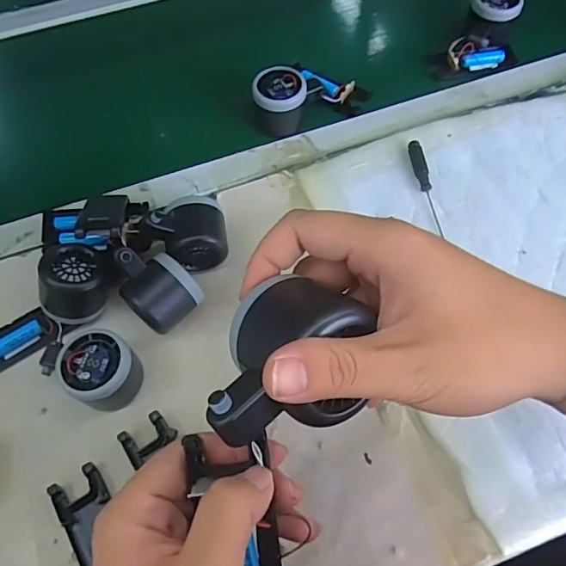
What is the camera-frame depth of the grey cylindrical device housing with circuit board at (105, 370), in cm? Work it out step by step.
Opposite edges: (57, 370), (143, 370)
True size across the line of sight ~ 7.3 cm
Apparent size = 143 - 57 = 86 px
Focal length ~ 490 px
Distance from the camera = focal length * true size / apparent size = 490 * 7.3 / 86 = 41.6 cm
